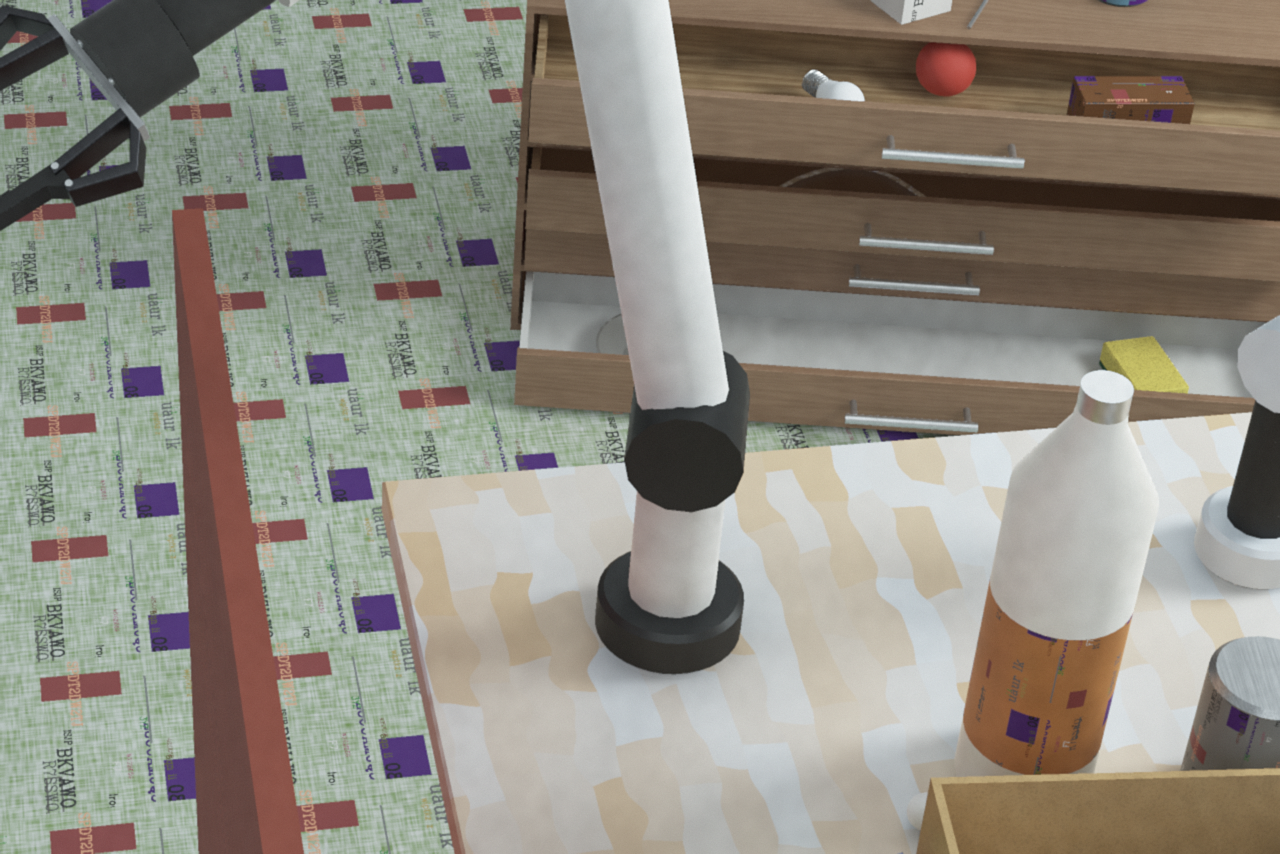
Q: Farther one, pixel column 1217, row 534 or the bottle at pixel column 1060, row 594?
A: Pixel column 1217, row 534.
Q: Estimate the camera's range to pixel column 987, row 843. Report lengths in m.
A: 1.71 m.
Q: I want to know how far pixel column 473, row 191 is from the camera. Report lengths in m.
A: 3.48 m.
Q: what depth is pixel column 205, row 356 at
Report lengths in m.
A: 1.69 m.
Q: Tell me the distance from the viewpoint to pixel column 986, row 681. Report lengths in m.
A: 1.71 m.
Q: Camera distance of pixel column 656, row 202? Report lengths in m.
A: 1.63 m.
Q: Depth estimate for pixel column 631, row 821, please. Report lengths in m.
A: 1.73 m.
